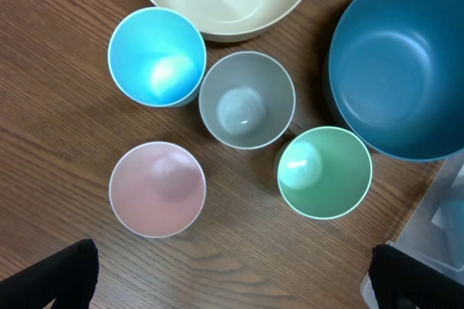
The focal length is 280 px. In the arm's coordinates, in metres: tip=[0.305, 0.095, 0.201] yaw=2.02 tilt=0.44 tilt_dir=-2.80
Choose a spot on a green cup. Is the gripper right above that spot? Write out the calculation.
Green cup: pixel (322, 163)
Where the gripper would land: (226, 182)
Gap right in the image ≈ 0.105 m
Gap up in the image ≈ 0.023 m
Image right, in the arm's axes = (cos(yaw), sin(yaw)) = (cos(2.02), sin(2.02)) = (-0.434, 0.901)
Image up, in the arm's axes = (-sin(yaw), cos(yaw)) = (-0.901, -0.434)
Move = gap right × image right + gap up × image up = 0.105 × (-0.434, 0.901) + 0.023 × (-0.901, -0.434) = (-0.066, 0.085) m
Goal = tip + move = (0.305, 0.095) + (-0.066, 0.085) = (0.239, 0.180) m
Length of the move = √((-0.066)² + 0.085²) = 0.108 m
Lined up (within 0.02 m)? 0.108 ≥ 0.02, so no
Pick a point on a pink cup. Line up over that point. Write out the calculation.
Pink cup: pixel (158, 187)
Where the gripper would land: (226, 182)
Gap right in the image ≈ -0.071 m
Gap up in the image ≈ -0.005 m
Image right, in the arm's axes = (cos(yaw), sin(yaw)) = (cos(2.02), sin(2.02)) = (-0.434, 0.901)
Image up, in the arm's axes = (-sin(yaw), cos(yaw)) = (-0.901, -0.434)
Move = gap right × image right + gap up × image up = -0.071 × (-0.434, 0.901) + (-0.005) × (-0.901, -0.434) = (0.035, -0.062) m
Goal = tip + move = (0.305, 0.095) + (0.035, -0.062) = (0.340, 0.033) m
Length of the move = √(0.035² + (-0.062)²) = 0.071 m
Lined up to begin with (within 0.02 m)? 0.071 ≥ 0.02, so no
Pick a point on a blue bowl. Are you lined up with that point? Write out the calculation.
Blue bowl: pixel (419, 54)
Where the gripper would land: (226, 182)
Gap right in the image ≈ 0.213 m
Gap up in the image ≈ 0.144 m
Image right, in the arm's axes = (cos(yaw), sin(yaw)) = (cos(2.02), sin(2.02)) = (-0.434, 0.901)
Image up, in the arm's axes = (-sin(yaw), cos(yaw)) = (-0.901, -0.434)
Move = gap right × image right + gap up × image up = 0.213 × (-0.434, 0.901) + 0.144 × (-0.901, -0.434) = (-0.222, 0.129) m
Goal = tip + move = (0.305, 0.095) + (-0.222, 0.129) = (0.083, 0.224) m
Length of the move = √((-0.222)² + 0.129²) = 0.257 m
Lined up (within 0.02 m)? 0.257 ≥ 0.02, so no
